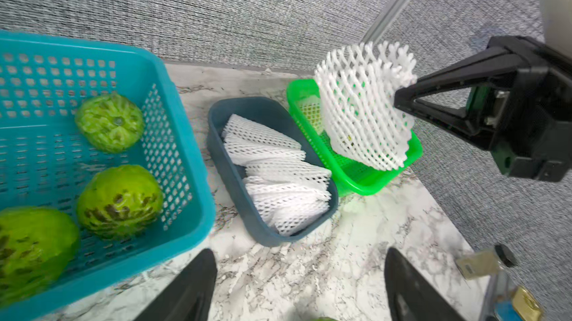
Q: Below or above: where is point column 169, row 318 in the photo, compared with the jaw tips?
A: below
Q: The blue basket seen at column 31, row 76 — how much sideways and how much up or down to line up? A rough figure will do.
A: left by 0.30 m; up by 0.03 m
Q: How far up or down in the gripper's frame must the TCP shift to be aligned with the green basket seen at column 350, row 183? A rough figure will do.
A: down by 0.15 m
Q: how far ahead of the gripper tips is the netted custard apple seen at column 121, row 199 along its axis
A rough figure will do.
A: 0.10 m
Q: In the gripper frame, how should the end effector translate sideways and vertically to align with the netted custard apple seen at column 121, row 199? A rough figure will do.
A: left by 0.17 m; down by 0.06 m
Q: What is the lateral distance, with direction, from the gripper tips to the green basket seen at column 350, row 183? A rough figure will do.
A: right by 0.09 m
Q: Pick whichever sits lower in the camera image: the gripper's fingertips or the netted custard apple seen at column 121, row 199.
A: the gripper's fingertips
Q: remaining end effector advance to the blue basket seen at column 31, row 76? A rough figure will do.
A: 0.19 m
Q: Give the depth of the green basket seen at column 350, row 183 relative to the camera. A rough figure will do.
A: 0.37 m
